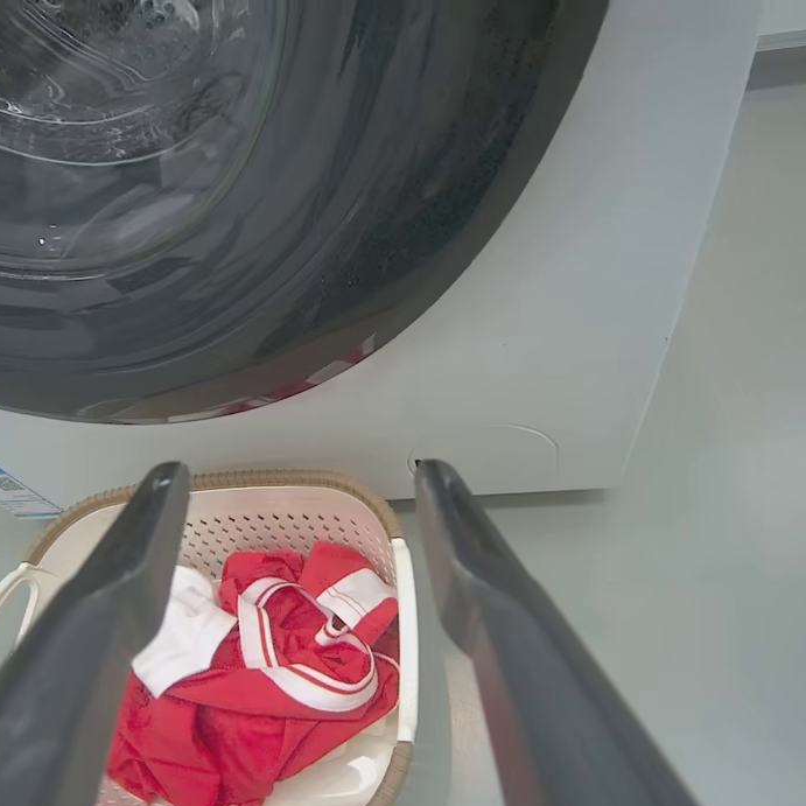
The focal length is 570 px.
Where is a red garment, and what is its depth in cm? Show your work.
Pixel: (299, 686)
Endpoints: (171, 803), (367, 564)
Span in the image = √((367 − 171)² + (803 − 564)²) = 309 px
True span ≈ 21.0 cm
Depth = focal length × true span ÷ span in the image = 570 × 21.0 ÷ 309 = 38.7 cm
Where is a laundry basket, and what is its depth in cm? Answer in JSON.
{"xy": [278, 509], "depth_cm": 44.0}
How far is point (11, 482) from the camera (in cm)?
53.4
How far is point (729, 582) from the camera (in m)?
0.428
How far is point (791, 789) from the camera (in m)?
0.347
